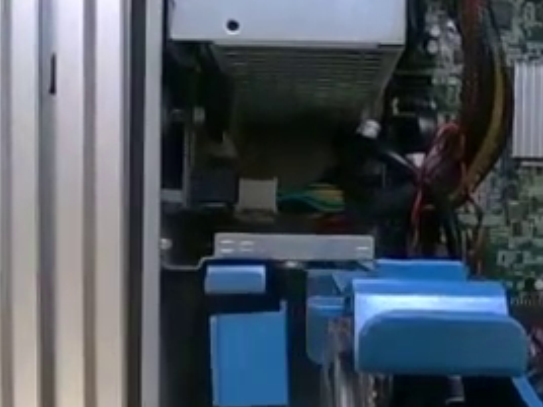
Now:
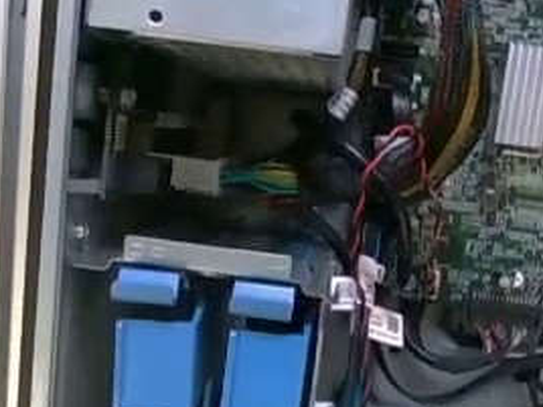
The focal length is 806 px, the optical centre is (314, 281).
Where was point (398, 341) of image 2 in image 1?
hidden
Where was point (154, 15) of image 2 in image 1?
[232, 25]
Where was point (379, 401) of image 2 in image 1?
out of view
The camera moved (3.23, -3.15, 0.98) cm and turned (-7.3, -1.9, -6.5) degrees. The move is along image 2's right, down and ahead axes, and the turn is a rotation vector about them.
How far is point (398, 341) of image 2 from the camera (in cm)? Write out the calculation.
Same point in image 1: hidden, so can't triangulate
Depth by eye ≈ 30.1 cm
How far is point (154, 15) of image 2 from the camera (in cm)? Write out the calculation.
Same point in image 1: (232, 25)
Lens distortion: small
With the camera's turn undone = (232, 25) rotated by (7.3, 1.9, 6.5) degrees = (292, -99)
Shift in x = 292 - 154 = 138 px
Pixels from centre = 292 - 314 = -22 px
Depth = (focal length × move right - pixels from centre × move ahead) / shift = (806 × 3.23 - (-22) × 0.98) / 138 = (2603.38 - (-21.56)) / 138 = 2624.94 / 138 = 19.0 cm
